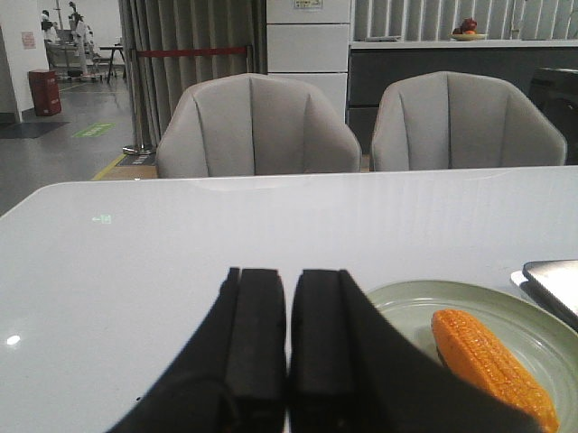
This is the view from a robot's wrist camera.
[request] What distance separates the surface at column 362, row 242 from the camera? I need it in m.
[reply] About 0.610 m
[request] Answer this for the image: the surface at column 165, row 244 closer to the camera than the surface at column 295, row 128? (Y/N)
[reply] Y
[request] At what distance from the camera does the surface at column 184, row 131 appear? I need it in m.
[reply] About 1.081 m
[request] For this photo, is the surface at column 162, row 226 or the surface at column 532, row 321 closer to the camera?
[reply] The surface at column 532, row 321
[request] Depth to the surface at column 42, row 322, please. I need it in m.
[reply] About 0.448 m
